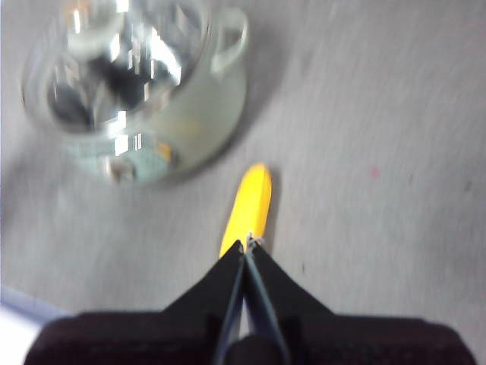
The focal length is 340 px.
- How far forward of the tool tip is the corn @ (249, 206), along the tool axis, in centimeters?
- 21.8 centimeters or so.
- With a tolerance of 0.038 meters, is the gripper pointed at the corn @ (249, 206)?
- No
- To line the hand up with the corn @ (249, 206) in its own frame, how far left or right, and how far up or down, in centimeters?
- It's 0.1 centimeters to the right and 8.6 centimeters down.
